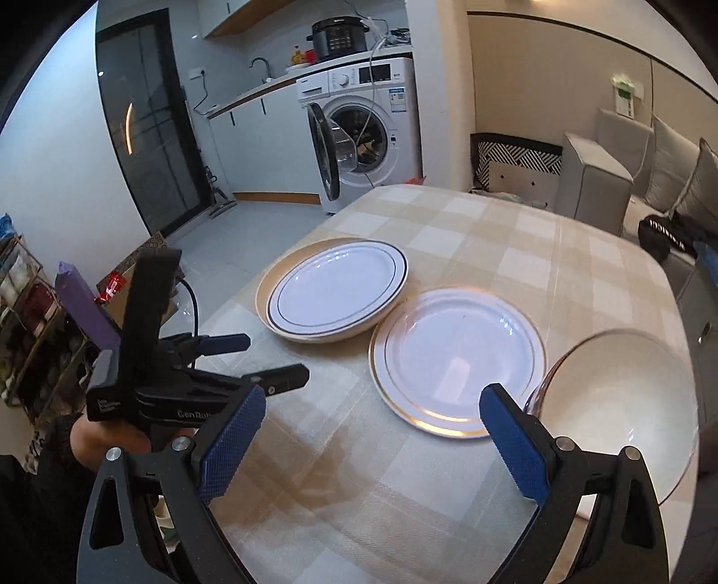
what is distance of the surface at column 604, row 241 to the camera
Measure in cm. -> 38.3 cm.
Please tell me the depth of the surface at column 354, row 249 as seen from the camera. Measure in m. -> Approximately 0.389 m.
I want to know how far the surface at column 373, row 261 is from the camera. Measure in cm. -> It's about 36.2 cm away.
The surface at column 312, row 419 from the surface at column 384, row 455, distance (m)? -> About 0.075 m.
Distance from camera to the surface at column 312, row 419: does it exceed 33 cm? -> no
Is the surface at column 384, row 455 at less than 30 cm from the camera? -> yes
